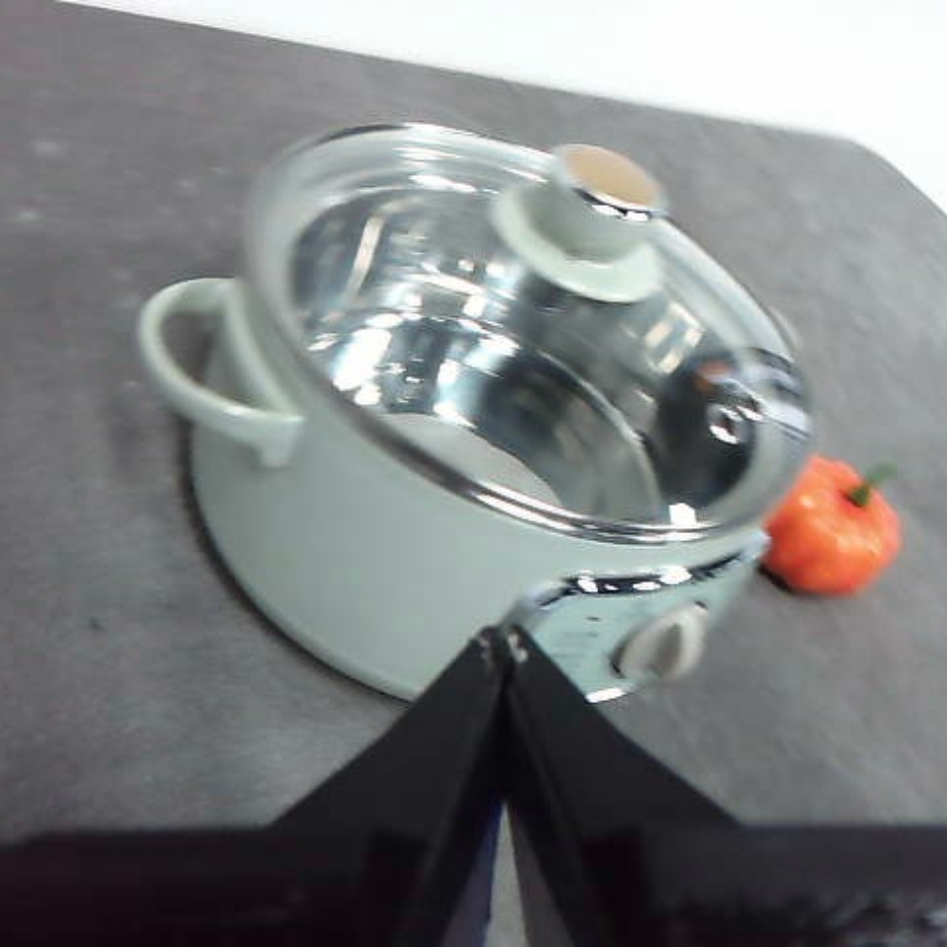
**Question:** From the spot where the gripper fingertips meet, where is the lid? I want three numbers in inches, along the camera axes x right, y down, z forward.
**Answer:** [-0.7, -3.9, 13.1]

